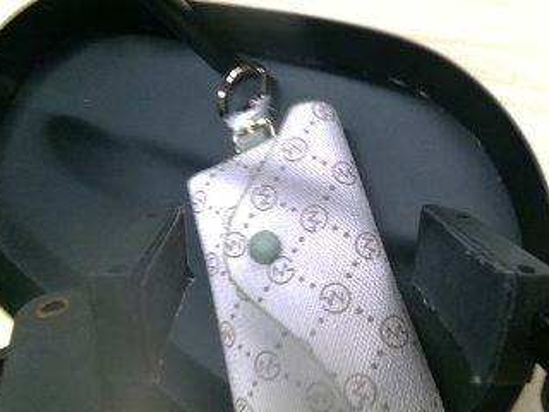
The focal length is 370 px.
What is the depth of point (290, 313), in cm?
11.0
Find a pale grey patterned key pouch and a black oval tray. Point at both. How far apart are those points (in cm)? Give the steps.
Pale grey patterned key pouch: pixel (309, 301), depth: about 10.8 cm
Black oval tray: pixel (16, 162), depth: about 22.5 cm
Offset in the image plane: about 17.4 cm
Depth offset = 22.5 - 10.8 = 11.7 cm
Distance = sqrt(offset in the image plane^2 + depth offset^2) = sqrt(17.4^2 + 11.7^2) = 21.0 cm
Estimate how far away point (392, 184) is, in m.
0.130
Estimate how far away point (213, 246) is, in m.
0.130
